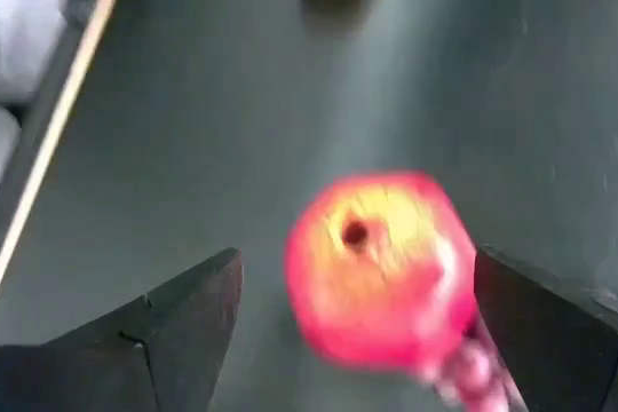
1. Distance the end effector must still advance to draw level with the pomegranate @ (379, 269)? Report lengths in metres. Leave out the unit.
0.014
